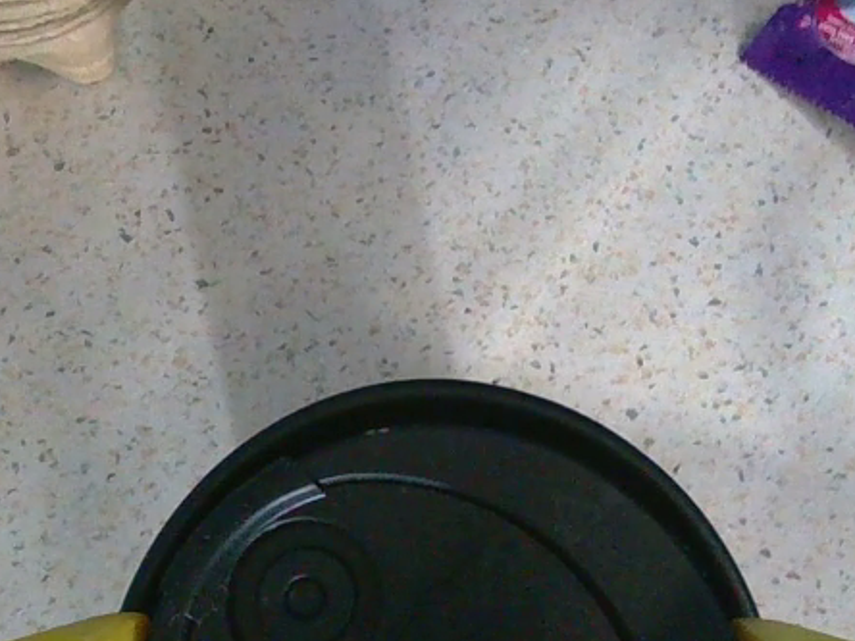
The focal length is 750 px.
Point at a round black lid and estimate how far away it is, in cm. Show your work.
Position in the image: (440, 611)
Opposite edges: (147, 614), (751, 614)
Span in pixels = 751 - 147 = 604 px
Actual span: about 7.4 cm
Depth = focal length * actual span / span in pixels = 750 * 7.4 / 604 = 9.2 cm
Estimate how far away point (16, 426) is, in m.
0.226
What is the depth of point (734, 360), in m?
0.244
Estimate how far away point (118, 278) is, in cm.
24.3
